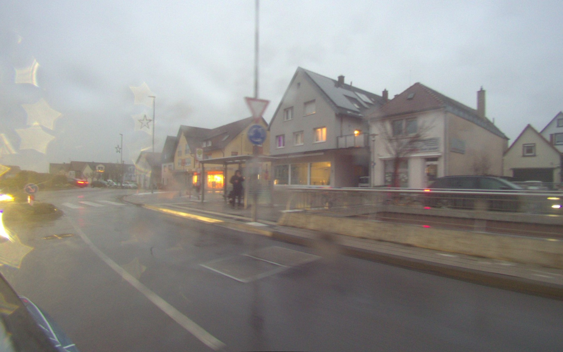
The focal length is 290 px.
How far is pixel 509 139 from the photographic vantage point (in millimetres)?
33080

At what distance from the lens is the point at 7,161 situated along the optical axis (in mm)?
11170

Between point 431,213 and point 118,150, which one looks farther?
point 118,150

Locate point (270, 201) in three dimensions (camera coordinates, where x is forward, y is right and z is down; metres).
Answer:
(13.72, -0.30, 1.20)

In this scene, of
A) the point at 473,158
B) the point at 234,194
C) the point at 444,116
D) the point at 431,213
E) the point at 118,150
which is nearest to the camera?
the point at 431,213

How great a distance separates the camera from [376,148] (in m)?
23.5

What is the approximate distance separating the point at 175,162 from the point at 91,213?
51659 millimetres

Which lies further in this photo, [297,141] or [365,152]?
[297,141]

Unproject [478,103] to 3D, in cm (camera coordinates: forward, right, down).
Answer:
(2744, 1886, -656)

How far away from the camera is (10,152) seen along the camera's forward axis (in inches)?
439

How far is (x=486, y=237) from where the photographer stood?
9.20m

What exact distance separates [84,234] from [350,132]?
23.5m

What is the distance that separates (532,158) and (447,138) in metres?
15.8

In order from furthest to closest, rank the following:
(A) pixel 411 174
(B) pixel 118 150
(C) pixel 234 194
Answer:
(B) pixel 118 150 → (A) pixel 411 174 → (C) pixel 234 194

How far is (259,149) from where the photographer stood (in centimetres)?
4863

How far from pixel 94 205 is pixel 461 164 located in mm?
24225

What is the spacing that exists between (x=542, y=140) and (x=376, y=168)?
1801cm

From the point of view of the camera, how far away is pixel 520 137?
95.0 feet

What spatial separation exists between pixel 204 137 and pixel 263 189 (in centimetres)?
4869

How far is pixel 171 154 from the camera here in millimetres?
62537

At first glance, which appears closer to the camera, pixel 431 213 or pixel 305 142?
pixel 431 213

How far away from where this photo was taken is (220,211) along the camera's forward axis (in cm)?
1173

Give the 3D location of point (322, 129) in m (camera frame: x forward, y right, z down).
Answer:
(27.71, 4.34, -4.20)
